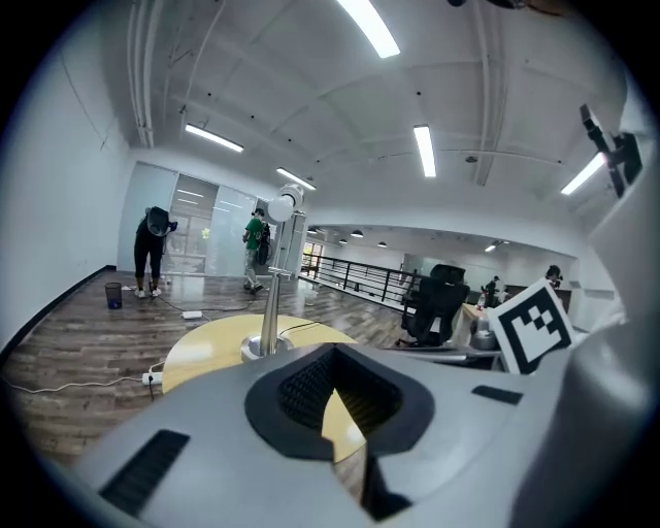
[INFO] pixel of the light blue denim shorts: No light blue denim shorts in view.
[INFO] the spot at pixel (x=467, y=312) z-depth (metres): 1.37
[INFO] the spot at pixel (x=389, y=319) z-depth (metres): 2.97
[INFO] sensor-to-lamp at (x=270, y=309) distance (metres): 0.38
